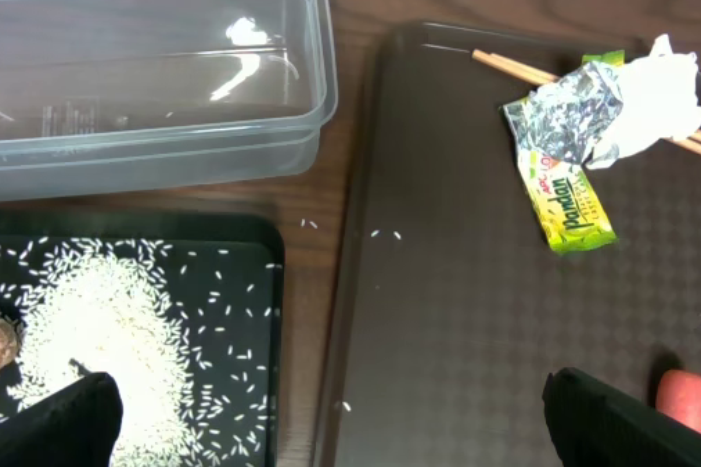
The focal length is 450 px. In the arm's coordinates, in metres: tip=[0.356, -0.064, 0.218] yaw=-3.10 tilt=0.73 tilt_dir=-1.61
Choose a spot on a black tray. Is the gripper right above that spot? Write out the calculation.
Black tray: at (236, 234)
Where the gripper would land: (309, 371)
Error right in the image ~ -0.055 m
Error up in the image ~ 0.095 m
Image right, in the arm's axes = (cos(yaw), sin(yaw)) = (cos(-3.10), sin(-3.10)) = (-0.999, -0.042)
Image up, in the arm's axes = (-sin(yaw), cos(yaw)) = (0.042, -0.999)
Move = error right * image right + error up * image up = -0.055 * (-0.999, -0.042) + 0.095 * (0.042, -0.999) = (0.059, -0.093) m
Goal = tip + move = (0.356, -0.064) + (0.059, -0.093) = (0.415, -0.157) m
Distance to move = sqrt(0.059**2 + (-0.093)**2) = 0.110 m
Lined up (within 0.02 m)? 0.110 >= 0.02, so no
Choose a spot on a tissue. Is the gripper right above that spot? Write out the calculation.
Tissue: at (650, 96)
Where the gripper would land: (309, 371)
Error right in the image ~ 0.249 m
Error up in the image ~ 0.198 m
Image right, in the arm's axes = (cos(yaw), sin(yaw)) = (cos(-3.10), sin(-3.10)) = (-0.999, -0.042)
Image up, in the arm's axes = (-sin(yaw), cos(yaw)) = (0.042, -0.999)
Move = error right * image right + error up * image up = 0.249 * (-0.999, -0.042) + 0.198 * (0.042, -0.999) = (-0.240, -0.208) m
Goal = tip + move = (0.356, -0.064) + (-0.240, -0.208) = (0.116, -0.272) m
Distance to move = sqrt((-0.240)**2 + (-0.208)**2) = 0.318 m
Lined up (within 0.02 m)? 0.318 >= 0.02, so no
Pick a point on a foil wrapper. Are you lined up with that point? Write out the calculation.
Foil wrapper: at (567, 193)
Where the gripper would land: (309, 371)
Error right in the image ~ 0.194 m
Error up in the image ~ 0.131 m
Image right, in the arm's axes = (cos(yaw), sin(yaw)) = (cos(-3.10), sin(-3.10)) = (-0.999, -0.042)
Image up, in the arm's axes = (-sin(yaw), cos(yaw)) = (0.042, -0.999)
Move = error right * image right + error up * image up = 0.194 * (-0.999, -0.042) + 0.131 * (0.042, -0.999) = (-0.188, -0.139) m
Goal = tip + move = (0.356, -0.064) + (-0.188, -0.139) = (0.168, -0.203) m
Distance to move = sqrt((-0.188)**2 + (-0.139)**2) = 0.234 m
Lined up (within 0.02 m)? 0.234 >= 0.02, so no
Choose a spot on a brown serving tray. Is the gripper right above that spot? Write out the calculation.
Brown serving tray: at (470, 304)
Where the gripper would land: (309, 371)
Error right in the image ~ 0.116 m
Error up in the image ~ 0.047 m
Image right, in the arm's axes = (cos(yaw), sin(yaw)) = (cos(-3.10), sin(-3.10)) = (-0.999, -0.042)
Image up, in the arm's axes = (-sin(yaw), cos(yaw)) = (0.042, -0.999)
Move = error right * image right + error up * image up = 0.116 * (-0.999, -0.042) + 0.047 * (0.042, -0.999) = (-0.114, -0.052) m
Goal = tip + move = (0.356, -0.064) + (-0.114, -0.052) = (0.242, -0.116) m
Distance to move = sqrt((-0.114)**2 + (-0.052)**2) = 0.125 m
Lined up (within 0.02 m)? 0.125 >= 0.02, so no
